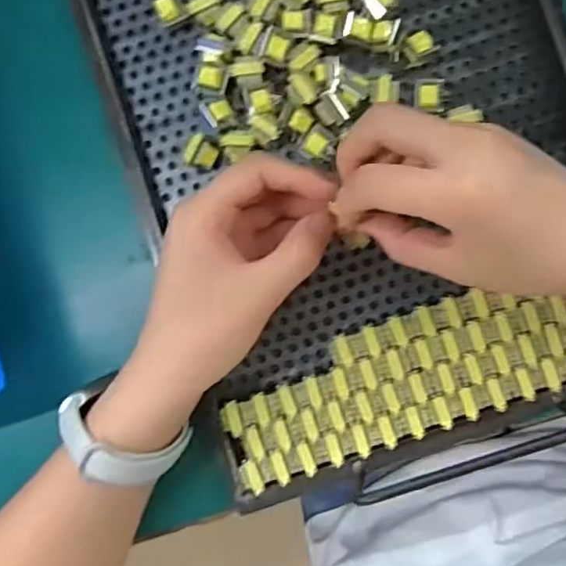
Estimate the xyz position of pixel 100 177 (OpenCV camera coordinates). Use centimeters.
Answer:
(-12.9, -8.1, 43.8)

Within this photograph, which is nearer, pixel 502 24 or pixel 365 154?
pixel 365 154

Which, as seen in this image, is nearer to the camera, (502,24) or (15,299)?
(502,24)

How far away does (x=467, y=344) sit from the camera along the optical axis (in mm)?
318

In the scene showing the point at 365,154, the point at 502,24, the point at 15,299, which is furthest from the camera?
the point at 15,299

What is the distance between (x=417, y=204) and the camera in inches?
9.13

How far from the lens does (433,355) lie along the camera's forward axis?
12.64 inches

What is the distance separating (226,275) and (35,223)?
20.6 centimetres

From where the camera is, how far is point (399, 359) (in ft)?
1.07

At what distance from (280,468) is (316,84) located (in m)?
0.23

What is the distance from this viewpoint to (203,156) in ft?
1.12

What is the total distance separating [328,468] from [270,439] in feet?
0.12

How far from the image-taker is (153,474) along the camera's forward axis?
0.32 m

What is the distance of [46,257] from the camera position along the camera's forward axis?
42.4 centimetres

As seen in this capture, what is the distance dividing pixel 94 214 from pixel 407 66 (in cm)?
25.1

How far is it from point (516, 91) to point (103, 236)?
0.31 m

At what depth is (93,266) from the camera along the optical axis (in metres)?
0.44

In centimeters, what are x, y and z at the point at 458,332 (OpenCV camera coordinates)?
(10.3, 2.7, 31.8)

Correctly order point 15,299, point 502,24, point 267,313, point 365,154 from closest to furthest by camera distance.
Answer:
point 365,154, point 267,313, point 502,24, point 15,299

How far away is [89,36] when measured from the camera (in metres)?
0.35

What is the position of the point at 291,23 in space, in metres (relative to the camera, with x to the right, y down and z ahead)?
(0.007, -0.153, 0.323)

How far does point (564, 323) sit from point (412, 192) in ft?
0.47
